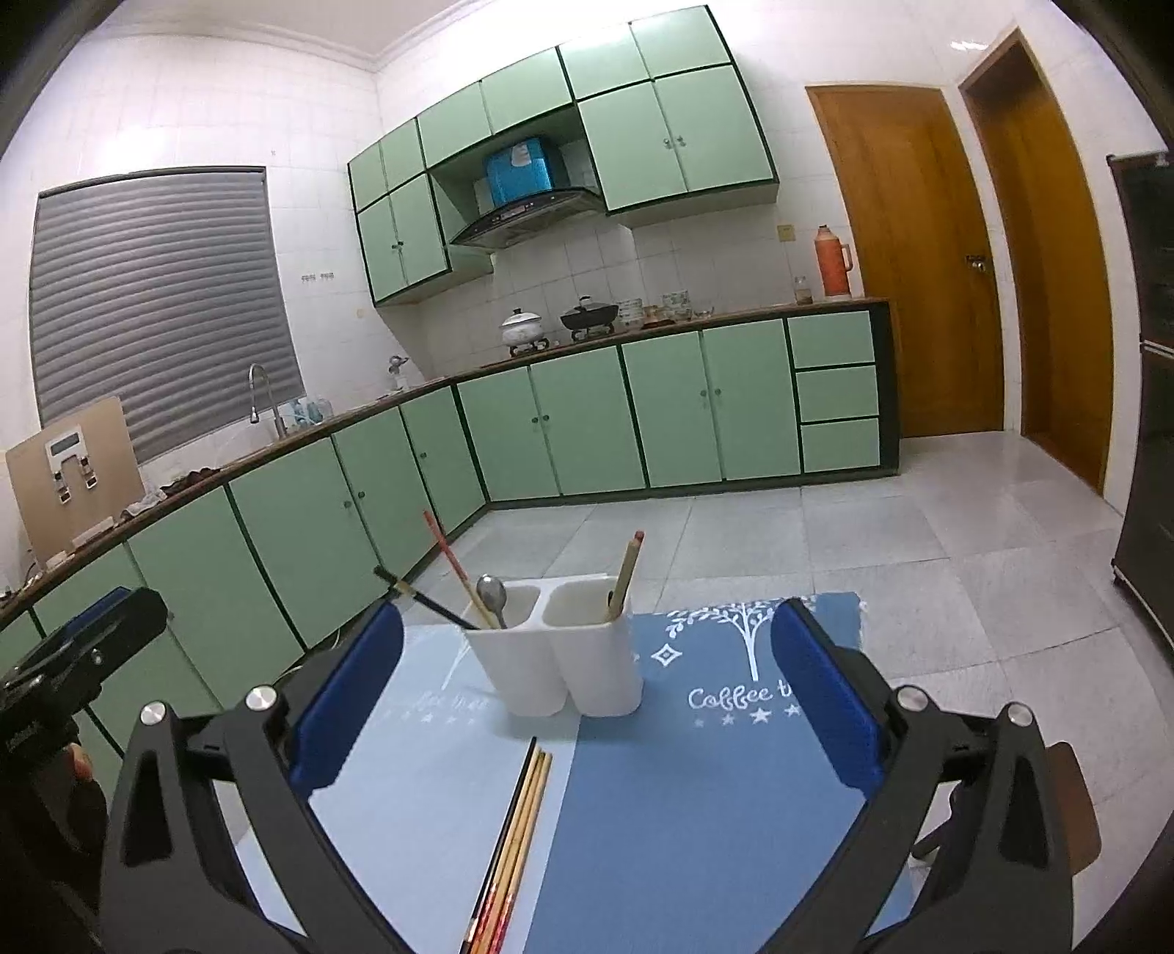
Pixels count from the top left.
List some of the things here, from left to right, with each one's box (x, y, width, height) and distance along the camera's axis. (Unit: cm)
- blue tablecloth: [311, 601, 552, 353]; 26.2 cm
- range hood: [451, 186, 154, 64]; 195.8 cm
- metal spoon: [475, 574, 33, 55]; 42.5 cm
- white pot: [501, 308, 43, 38]; 227.7 cm
- wooden chopstick: [605, 530, 39, 92]; 32.7 cm
- orange thermos: [814, 225, 40, 73]; 157.9 cm

